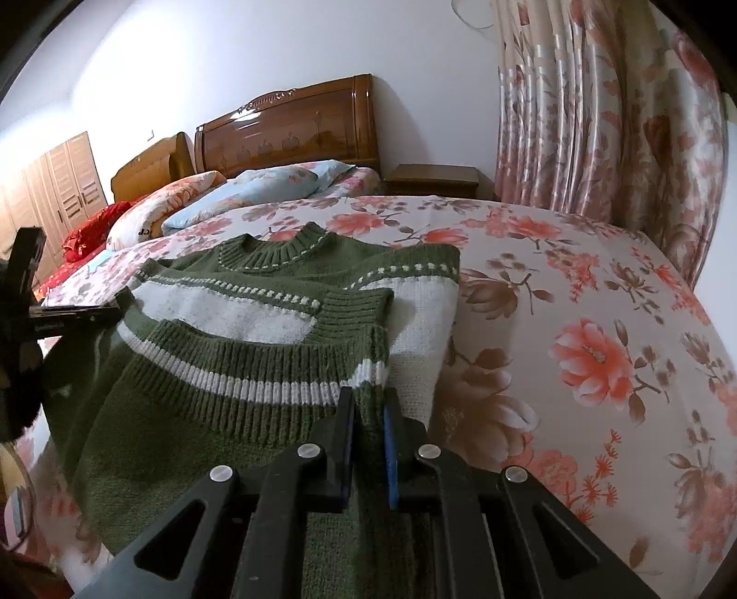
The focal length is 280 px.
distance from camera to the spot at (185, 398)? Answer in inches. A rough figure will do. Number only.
6
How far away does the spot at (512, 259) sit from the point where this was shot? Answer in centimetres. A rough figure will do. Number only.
25
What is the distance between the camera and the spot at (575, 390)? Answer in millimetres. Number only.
139
